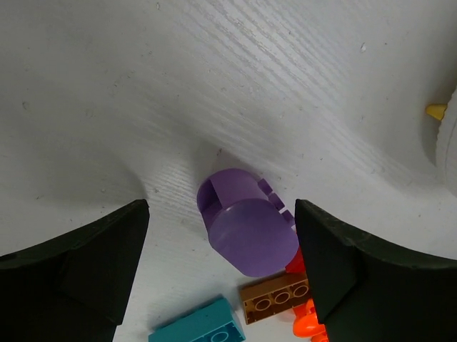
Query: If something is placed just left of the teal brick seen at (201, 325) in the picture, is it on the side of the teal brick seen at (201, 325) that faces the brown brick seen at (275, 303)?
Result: No.
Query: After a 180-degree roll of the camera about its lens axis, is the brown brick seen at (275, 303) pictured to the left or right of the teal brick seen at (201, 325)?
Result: Left.
